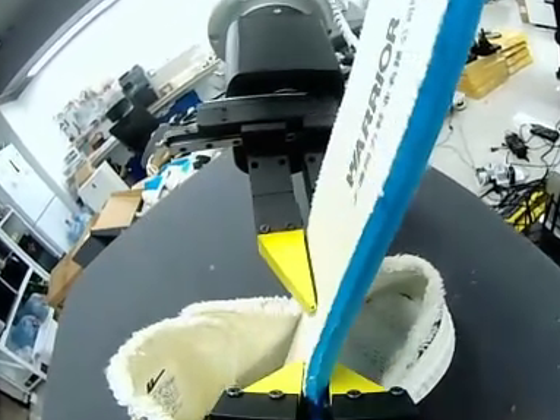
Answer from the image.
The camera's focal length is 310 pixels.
Prompt: If you measured straight from the point at <366, 264> to the point at <528, 59> with a ruler, what would you get?
Response: 2.85 metres.

Prompt: The point at <119, 22> is less than 6 metres from camera, true? (Y/N)
Response: Y.

Prompt: Find the depth of the point at <148, 9>.
Response: 3.47 metres.

Prompt: which one closer to camera, the point at <366, 264> or the point at <145, 243>?
Response: The point at <366, 264>.

Prompt: Next, the distance between the point at <446, 261> and the point at <145, 243>.
Response: 0.46 metres.

Prompt: camera to the point at <88, 173> longer than camera to the point at <446, 261>? (Y/N)
Response: Y.

Prompt: is the point at <528, 59> further away than 3 metres from cam
(Y/N)
Response: N.

